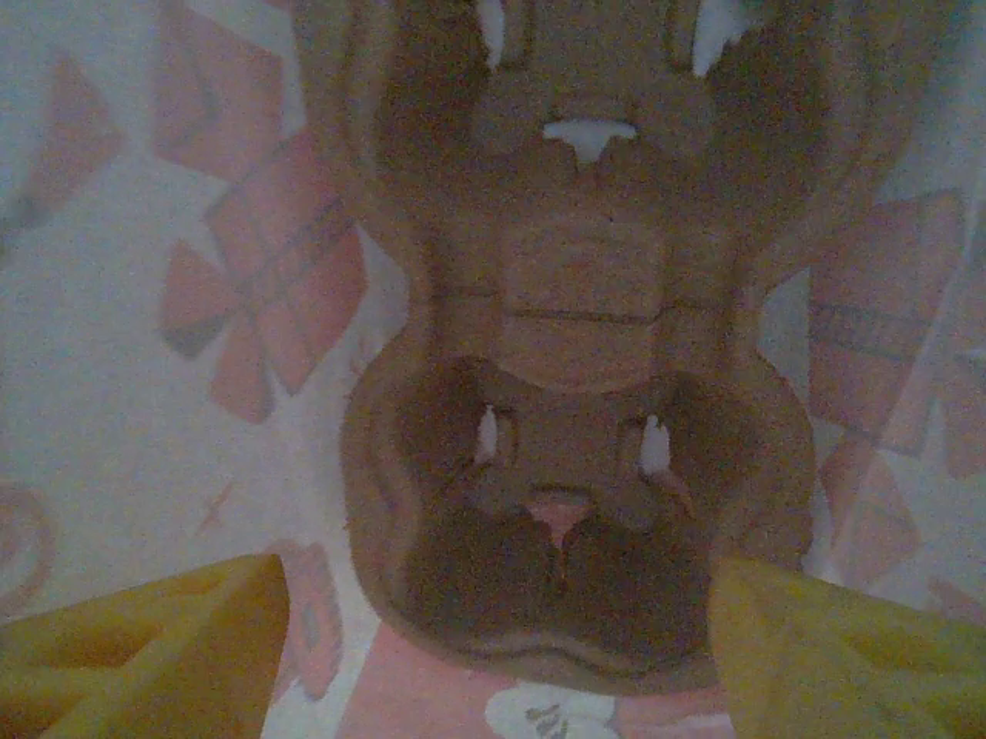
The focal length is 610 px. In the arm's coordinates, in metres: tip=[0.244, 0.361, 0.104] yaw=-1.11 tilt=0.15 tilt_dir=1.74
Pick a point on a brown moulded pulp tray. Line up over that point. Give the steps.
Brown moulded pulp tray: pixel (570, 387)
Spot straight below the gripper: (528, 435)
Gap right in the picture ≈ 0.009 m
Gap up in the picture ≈ 0.013 m
Picture right, in the arm's axes = (cos(yaw), sin(yaw)) = (cos(-1.11), sin(-1.11)) = (0.445, -0.896)
Picture up, in the arm's axes = (-sin(yaw), cos(yaw)) = (0.896, 0.445)
Move = gap right · picture right + gap up · picture up = 0.009 · (0.445, -0.896) + 0.013 · (0.896, 0.445) = (0.016, -0.002) m
Target = tip + move = (0.244, 0.361) + (0.016, -0.002) = (0.260, 0.359) m
Distance to move = √(0.016² + (-0.002)²) = 0.016 m
Lined up to begin with (within 0.02 m)? 0.016 < 0.02, so yes
